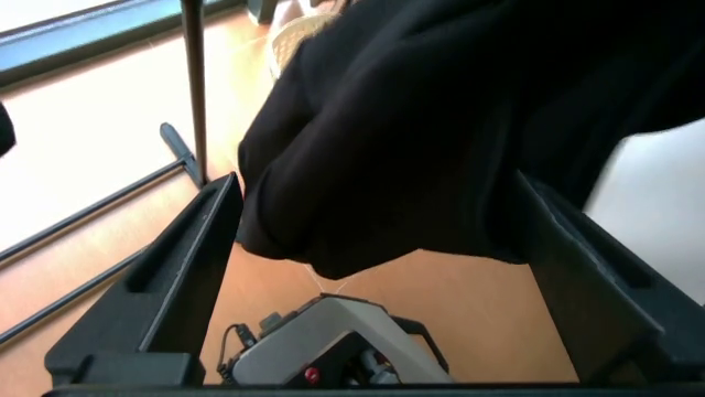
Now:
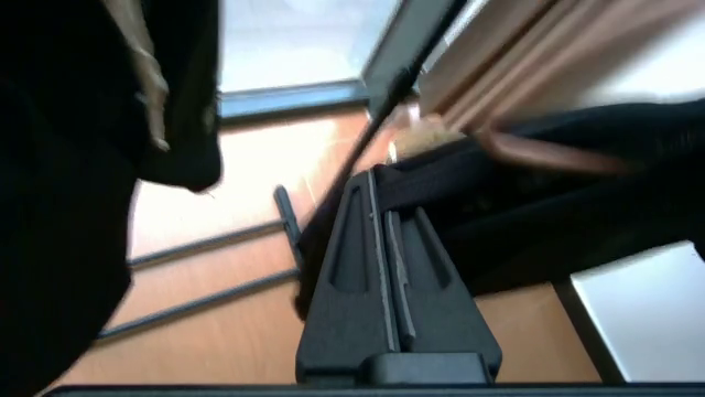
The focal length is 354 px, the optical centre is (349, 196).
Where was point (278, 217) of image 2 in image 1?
[174, 158]
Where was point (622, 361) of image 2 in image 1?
hidden
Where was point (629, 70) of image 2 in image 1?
out of view
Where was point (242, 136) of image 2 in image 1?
[99, 72]
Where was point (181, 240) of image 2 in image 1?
[63, 214]
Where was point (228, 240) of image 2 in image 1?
[122, 199]
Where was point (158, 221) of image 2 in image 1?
[24, 199]
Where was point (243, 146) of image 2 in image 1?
[104, 84]
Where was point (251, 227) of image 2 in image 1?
[145, 177]
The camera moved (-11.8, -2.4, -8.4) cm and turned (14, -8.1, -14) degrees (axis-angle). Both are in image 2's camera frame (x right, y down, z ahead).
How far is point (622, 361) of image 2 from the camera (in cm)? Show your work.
Same point in image 1: hidden, so can't triangulate
Depth: about 123.9 cm
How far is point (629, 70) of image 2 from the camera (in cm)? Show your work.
Same point in image 1: out of view, so can't triangulate
Depth: about 95.7 cm
